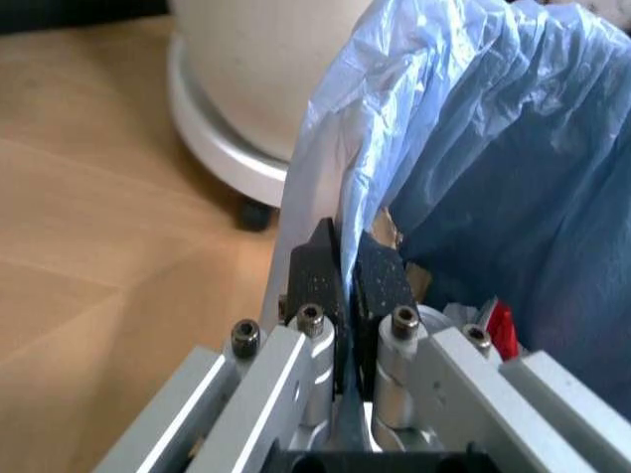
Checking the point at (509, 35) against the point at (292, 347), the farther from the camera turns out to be the point at (509, 35).
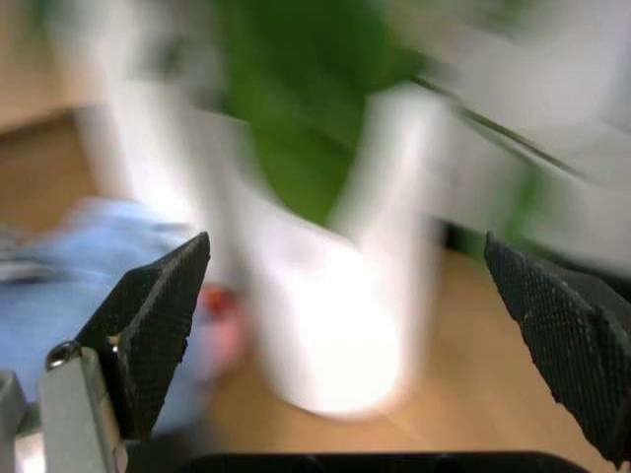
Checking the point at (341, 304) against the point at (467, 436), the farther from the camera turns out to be the point at (467, 436).
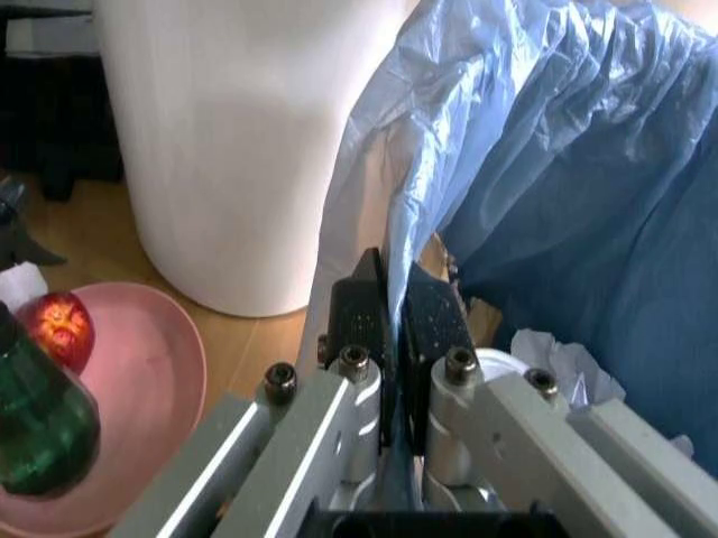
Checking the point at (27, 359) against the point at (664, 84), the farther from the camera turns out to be the point at (27, 359).
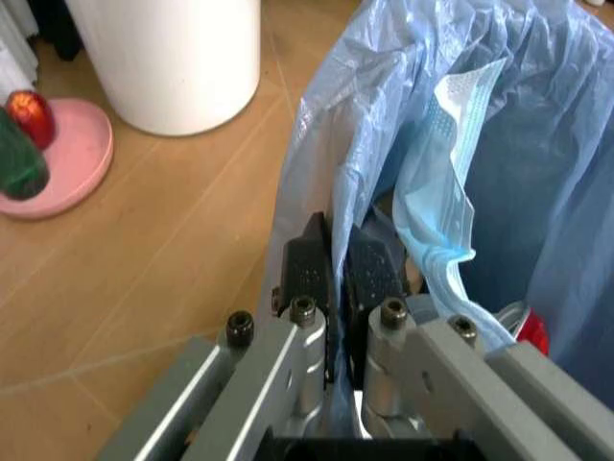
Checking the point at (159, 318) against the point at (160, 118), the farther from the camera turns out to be the point at (160, 118).
